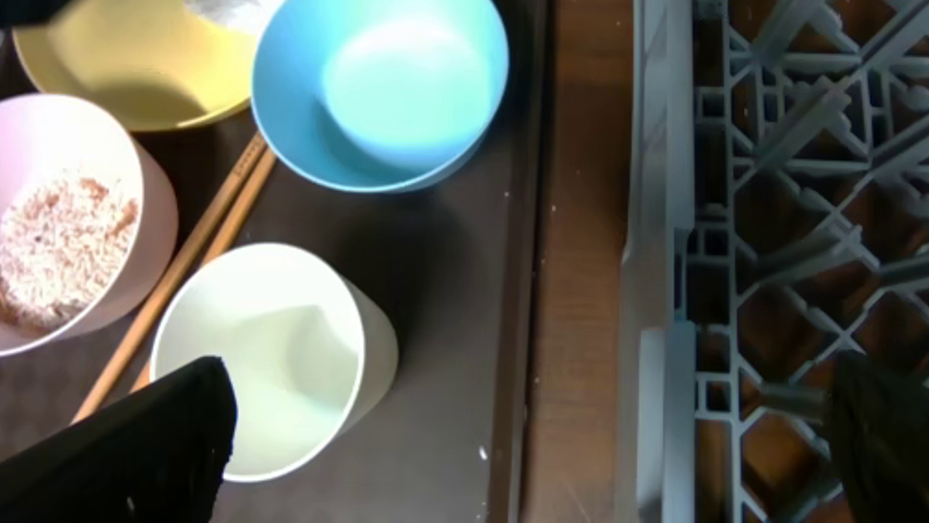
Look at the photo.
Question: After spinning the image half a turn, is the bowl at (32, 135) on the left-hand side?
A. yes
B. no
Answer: B

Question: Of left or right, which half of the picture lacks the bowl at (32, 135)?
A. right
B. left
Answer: A

